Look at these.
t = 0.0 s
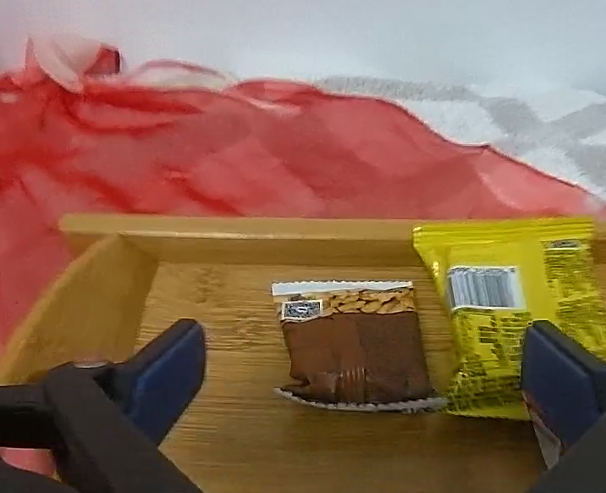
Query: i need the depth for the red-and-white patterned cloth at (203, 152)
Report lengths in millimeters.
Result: 341 mm.
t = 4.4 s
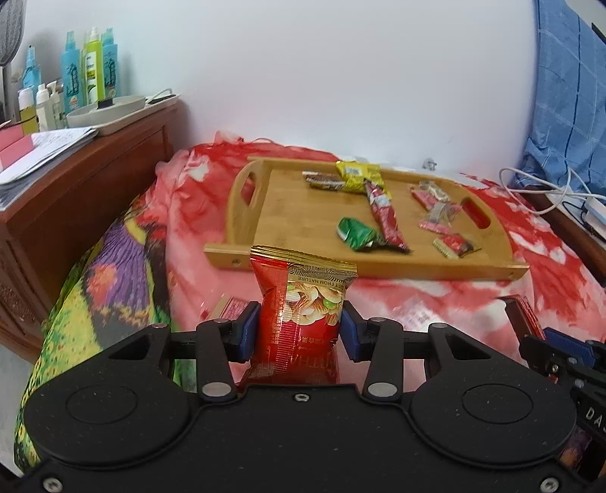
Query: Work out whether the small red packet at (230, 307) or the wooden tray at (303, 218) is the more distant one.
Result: The wooden tray.
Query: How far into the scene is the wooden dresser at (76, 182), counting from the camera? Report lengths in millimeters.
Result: 268 mm.
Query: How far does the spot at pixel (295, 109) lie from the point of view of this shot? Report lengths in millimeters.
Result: 619 mm.
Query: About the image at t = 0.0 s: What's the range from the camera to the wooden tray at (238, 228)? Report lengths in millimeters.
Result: 257 mm.
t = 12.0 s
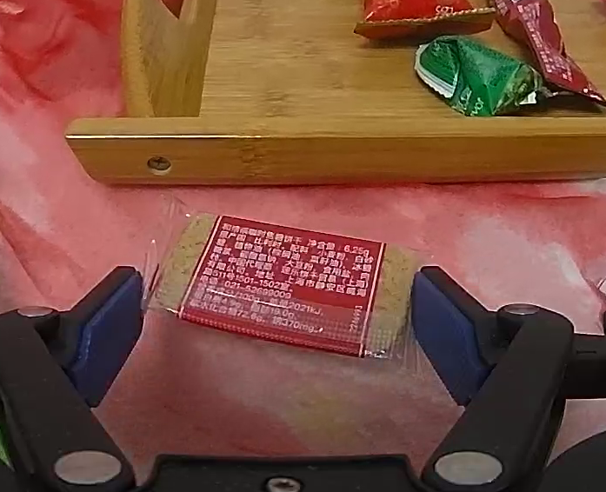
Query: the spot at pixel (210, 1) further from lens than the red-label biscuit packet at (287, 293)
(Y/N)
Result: Y.
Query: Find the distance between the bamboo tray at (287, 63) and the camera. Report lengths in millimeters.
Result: 274 mm.
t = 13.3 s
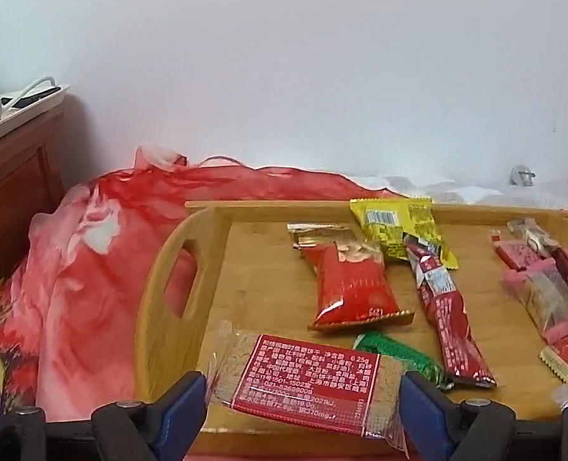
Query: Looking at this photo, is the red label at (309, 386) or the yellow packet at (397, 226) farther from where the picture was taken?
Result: The yellow packet.
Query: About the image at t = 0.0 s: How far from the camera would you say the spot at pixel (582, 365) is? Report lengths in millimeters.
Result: 110 mm.
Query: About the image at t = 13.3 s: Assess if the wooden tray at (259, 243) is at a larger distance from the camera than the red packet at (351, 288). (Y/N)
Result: Y.
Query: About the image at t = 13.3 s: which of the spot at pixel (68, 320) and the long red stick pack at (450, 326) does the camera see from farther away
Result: The spot at pixel (68, 320).
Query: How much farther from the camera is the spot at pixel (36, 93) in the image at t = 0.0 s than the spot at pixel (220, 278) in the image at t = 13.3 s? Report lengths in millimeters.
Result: 56 mm.
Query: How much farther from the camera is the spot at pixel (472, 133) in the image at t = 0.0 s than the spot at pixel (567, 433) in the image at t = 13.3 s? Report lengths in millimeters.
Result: 282 mm.
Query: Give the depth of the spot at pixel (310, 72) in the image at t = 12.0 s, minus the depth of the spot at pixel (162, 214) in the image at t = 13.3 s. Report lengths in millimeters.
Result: -200 mm.
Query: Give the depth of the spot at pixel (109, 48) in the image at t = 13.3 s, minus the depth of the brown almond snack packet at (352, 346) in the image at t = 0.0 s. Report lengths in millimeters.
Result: 354 mm.
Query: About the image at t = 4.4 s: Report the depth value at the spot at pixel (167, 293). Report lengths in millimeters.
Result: 235 mm.
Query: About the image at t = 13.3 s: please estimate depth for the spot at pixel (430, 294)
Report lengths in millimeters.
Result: 303 mm.
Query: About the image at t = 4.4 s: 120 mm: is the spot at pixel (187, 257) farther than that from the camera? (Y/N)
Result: Y.
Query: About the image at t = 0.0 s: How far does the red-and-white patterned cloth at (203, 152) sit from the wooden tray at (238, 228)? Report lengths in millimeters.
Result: 98 mm.
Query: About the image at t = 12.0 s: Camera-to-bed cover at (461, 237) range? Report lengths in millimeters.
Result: 218 mm.
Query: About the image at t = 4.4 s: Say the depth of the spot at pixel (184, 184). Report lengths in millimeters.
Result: 426 mm.
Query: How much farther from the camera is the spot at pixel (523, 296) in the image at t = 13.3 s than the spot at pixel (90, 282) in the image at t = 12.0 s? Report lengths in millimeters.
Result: 100 mm.
